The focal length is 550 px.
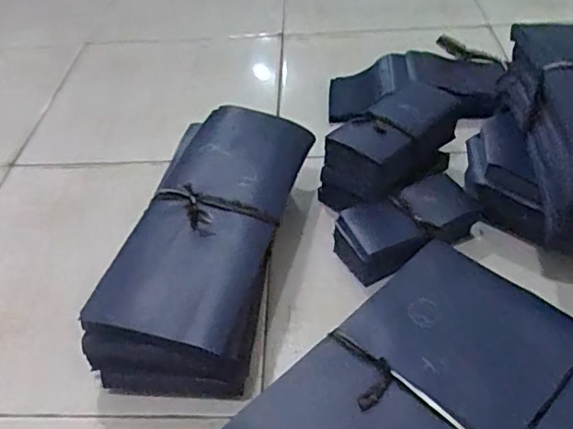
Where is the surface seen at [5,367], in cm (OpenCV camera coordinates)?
(-29.2, 16.0, 57.1)

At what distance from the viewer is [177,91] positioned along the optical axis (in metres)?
1.12

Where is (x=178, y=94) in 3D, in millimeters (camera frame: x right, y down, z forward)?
(-218, -245, 1126)

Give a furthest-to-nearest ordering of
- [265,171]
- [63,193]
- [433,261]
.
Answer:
1. [63,193]
2. [265,171]
3. [433,261]

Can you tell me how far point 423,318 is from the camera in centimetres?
53.6

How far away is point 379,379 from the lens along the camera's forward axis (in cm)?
48.6

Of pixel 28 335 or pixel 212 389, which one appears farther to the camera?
pixel 28 335

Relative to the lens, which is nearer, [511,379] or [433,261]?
[511,379]

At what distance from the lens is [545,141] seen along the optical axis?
1.899 ft

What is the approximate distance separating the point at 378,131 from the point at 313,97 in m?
0.60

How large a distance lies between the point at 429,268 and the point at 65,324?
1.304 feet

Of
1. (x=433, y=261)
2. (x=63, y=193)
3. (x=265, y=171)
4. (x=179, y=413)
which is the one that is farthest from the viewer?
(x=63, y=193)

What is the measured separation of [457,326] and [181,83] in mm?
768

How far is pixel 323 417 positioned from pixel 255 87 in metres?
0.79

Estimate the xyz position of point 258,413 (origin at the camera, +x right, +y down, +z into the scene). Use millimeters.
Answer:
(-24, 172, 475)

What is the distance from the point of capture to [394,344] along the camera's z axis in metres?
0.52

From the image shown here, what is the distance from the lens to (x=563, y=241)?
580 millimetres

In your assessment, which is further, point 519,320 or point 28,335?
point 28,335

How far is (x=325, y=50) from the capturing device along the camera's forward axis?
1.18 metres

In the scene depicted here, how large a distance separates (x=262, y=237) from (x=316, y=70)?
0.72 m

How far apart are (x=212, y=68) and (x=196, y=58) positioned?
0.151ft

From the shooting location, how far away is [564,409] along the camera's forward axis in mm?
464

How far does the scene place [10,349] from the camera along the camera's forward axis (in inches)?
23.21
